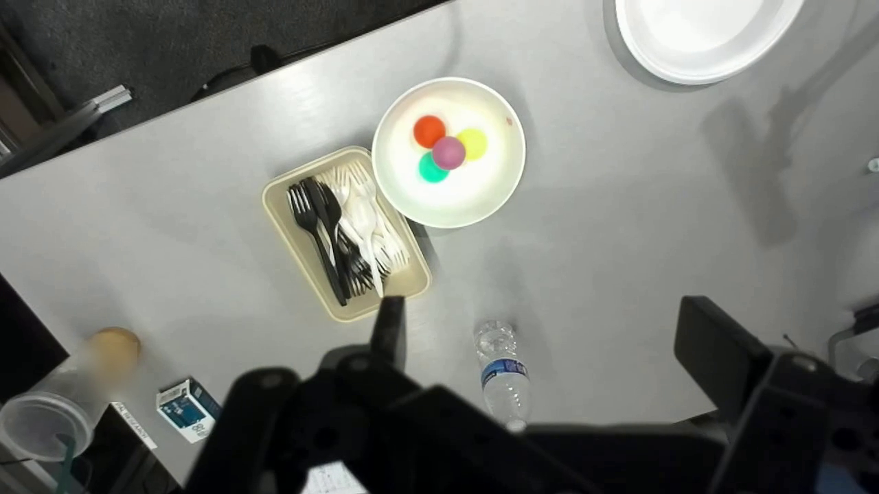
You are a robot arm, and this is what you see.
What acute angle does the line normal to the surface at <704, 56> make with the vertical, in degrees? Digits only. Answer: 33
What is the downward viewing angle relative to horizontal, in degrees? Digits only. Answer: 65
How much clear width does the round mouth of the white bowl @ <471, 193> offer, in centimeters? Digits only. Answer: 16.6
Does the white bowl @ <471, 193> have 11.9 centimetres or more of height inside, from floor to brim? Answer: No.
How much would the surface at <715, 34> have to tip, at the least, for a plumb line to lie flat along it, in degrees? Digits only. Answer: 85
